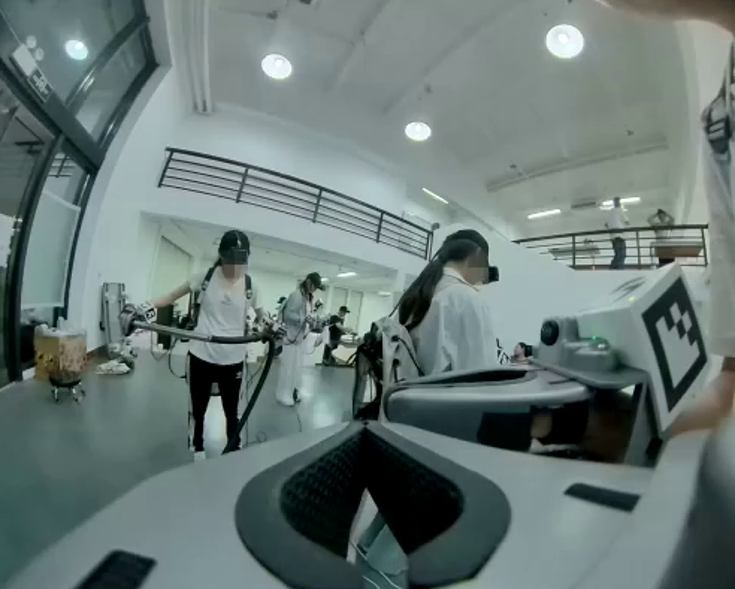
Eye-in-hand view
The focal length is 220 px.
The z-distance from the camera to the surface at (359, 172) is 5.09 m.
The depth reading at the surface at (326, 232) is 4.43 m.
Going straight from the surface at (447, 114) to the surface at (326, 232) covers 3.64 m.
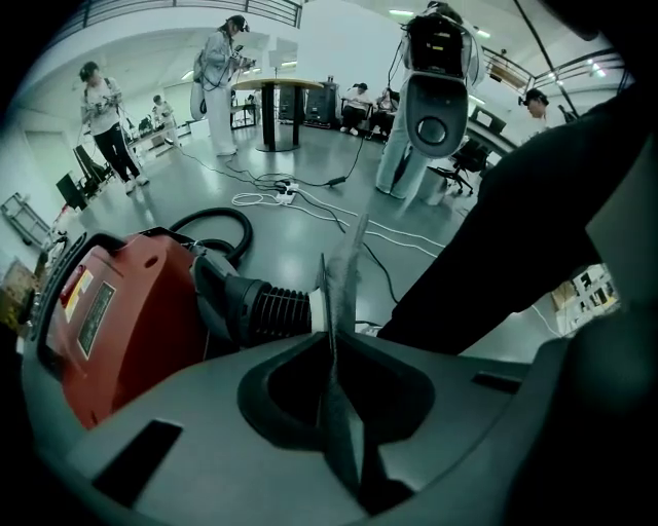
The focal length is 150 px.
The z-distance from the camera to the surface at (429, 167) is 1.05 m.
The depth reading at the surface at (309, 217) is 0.82 m.
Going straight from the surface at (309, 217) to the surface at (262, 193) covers 0.40 m.
